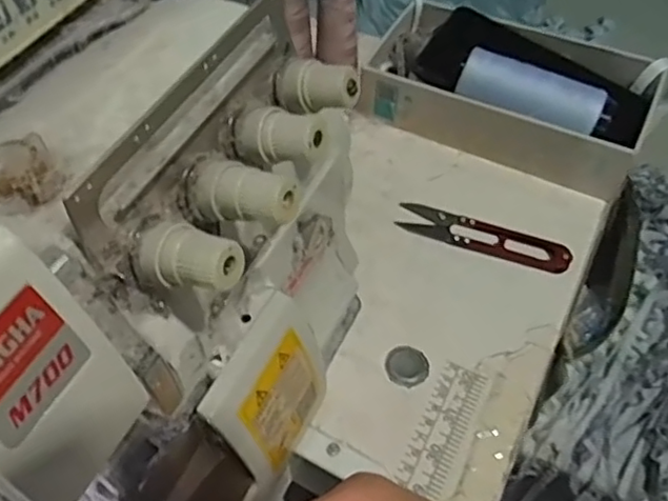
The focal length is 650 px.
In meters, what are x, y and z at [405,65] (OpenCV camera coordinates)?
(0.057, -0.153, 0.535)

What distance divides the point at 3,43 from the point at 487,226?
13.38 inches

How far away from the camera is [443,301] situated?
0.451 metres

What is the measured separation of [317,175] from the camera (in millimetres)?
334

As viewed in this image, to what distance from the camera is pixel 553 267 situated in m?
0.460

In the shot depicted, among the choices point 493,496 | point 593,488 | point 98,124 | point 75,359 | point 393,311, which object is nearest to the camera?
point 75,359

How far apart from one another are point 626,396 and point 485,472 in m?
0.518

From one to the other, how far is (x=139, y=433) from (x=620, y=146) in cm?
37.0

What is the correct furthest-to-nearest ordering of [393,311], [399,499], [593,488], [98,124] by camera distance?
[593,488] > [393,311] > [399,499] > [98,124]

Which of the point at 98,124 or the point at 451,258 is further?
the point at 451,258

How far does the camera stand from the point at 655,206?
3.027 feet

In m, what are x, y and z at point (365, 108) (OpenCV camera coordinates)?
(0.025, -0.119, 0.541)

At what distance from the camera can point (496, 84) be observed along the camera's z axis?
47.9 cm

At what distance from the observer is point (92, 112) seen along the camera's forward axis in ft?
0.811

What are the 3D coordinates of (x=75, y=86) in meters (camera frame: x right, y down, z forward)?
(-0.108, -0.068, 0.260)

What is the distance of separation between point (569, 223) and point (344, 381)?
209 mm

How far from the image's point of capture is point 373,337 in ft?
1.411

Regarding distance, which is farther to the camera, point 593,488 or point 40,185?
point 593,488

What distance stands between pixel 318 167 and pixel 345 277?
0.104 m

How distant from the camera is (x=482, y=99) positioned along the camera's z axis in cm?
48.3

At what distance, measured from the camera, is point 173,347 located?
0.801 feet

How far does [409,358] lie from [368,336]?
3.0 centimetres

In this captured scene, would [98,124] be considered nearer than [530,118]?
Yes
